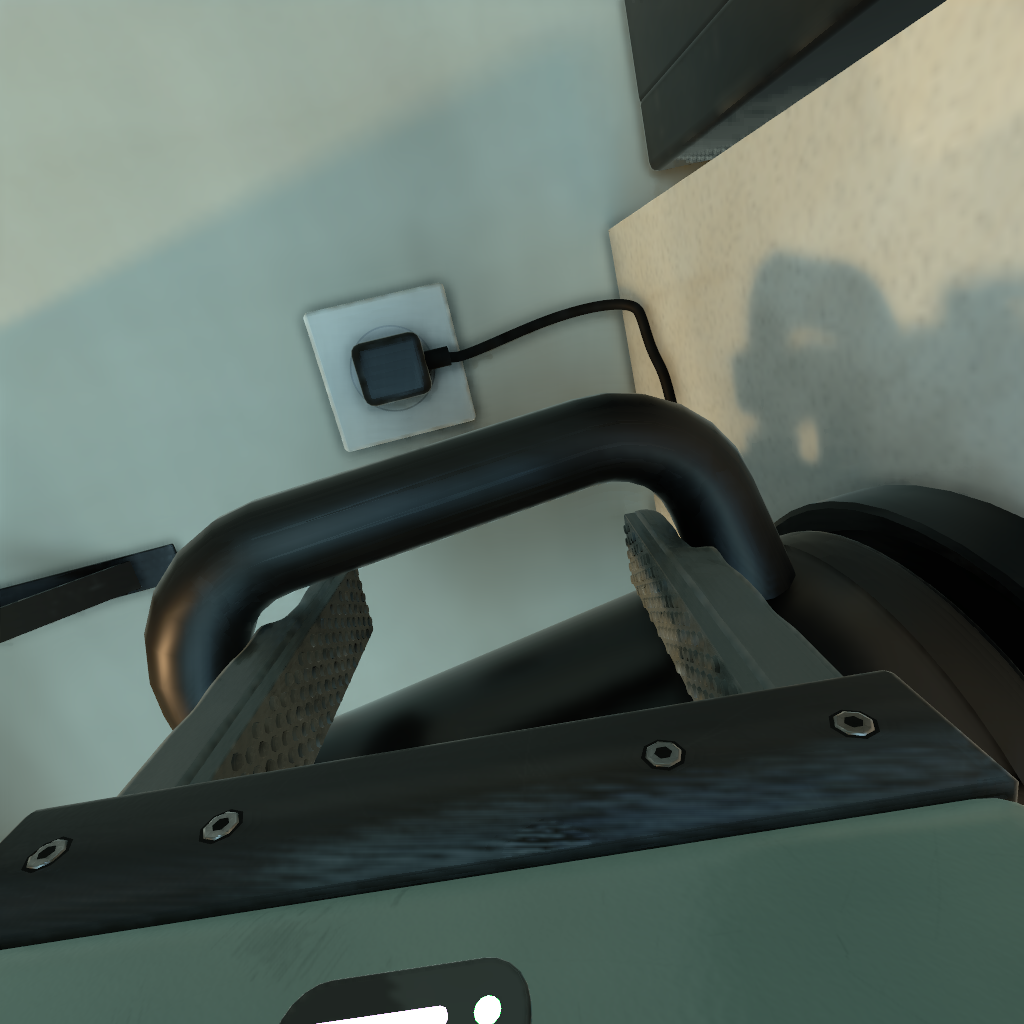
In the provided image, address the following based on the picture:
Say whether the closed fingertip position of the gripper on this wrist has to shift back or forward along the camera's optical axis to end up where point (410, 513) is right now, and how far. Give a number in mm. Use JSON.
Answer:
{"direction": "back", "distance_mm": 51}

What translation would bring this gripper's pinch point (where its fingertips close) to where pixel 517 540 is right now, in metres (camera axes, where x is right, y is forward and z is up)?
(0.009, 0.220, 0.000)

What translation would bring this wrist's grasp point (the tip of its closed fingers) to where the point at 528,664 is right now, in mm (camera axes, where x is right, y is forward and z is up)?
(10, -22, -23)

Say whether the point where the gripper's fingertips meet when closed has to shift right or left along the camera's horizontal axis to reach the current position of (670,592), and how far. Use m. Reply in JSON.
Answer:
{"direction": "right", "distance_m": 0.040}

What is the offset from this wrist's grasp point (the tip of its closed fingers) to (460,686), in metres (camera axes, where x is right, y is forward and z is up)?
(-0.009, -0.020, -0.030)

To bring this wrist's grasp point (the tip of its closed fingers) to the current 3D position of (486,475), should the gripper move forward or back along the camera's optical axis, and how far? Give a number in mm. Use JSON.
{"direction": "back", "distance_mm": 50}

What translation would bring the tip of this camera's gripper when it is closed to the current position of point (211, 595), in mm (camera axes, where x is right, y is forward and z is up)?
(-62, -54, 1)

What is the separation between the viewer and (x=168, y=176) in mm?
321

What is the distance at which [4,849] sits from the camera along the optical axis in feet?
0.228

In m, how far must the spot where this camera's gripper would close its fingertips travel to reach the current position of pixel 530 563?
0.227

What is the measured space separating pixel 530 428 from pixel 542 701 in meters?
0.068

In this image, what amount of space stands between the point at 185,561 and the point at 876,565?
170 millimetres

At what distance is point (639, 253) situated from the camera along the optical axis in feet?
1.076

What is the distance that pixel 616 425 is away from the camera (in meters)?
0.137

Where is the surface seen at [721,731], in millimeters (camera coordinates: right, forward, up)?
(24, 66, -25)

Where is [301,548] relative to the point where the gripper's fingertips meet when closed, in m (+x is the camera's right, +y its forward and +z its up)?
(-0.042, -0.054, 0.011)

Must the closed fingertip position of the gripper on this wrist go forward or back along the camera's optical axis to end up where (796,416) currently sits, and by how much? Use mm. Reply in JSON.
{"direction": "forward", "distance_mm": 44}

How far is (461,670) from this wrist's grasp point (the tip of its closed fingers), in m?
0.031

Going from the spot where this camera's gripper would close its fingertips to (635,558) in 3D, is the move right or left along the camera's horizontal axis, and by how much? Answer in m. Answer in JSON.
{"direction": "right", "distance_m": 0.041}

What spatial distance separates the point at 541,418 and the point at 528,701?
0.232 ft
